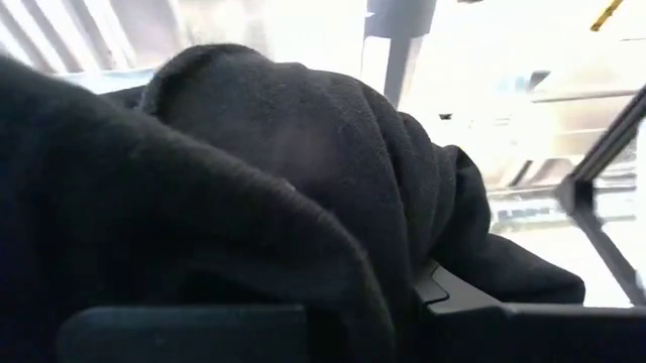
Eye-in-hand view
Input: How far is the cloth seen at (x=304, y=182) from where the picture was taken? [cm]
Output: 8.3 centimeters
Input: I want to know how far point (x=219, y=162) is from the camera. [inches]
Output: 2.8 inches
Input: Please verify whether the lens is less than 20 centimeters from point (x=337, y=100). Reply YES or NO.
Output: YES
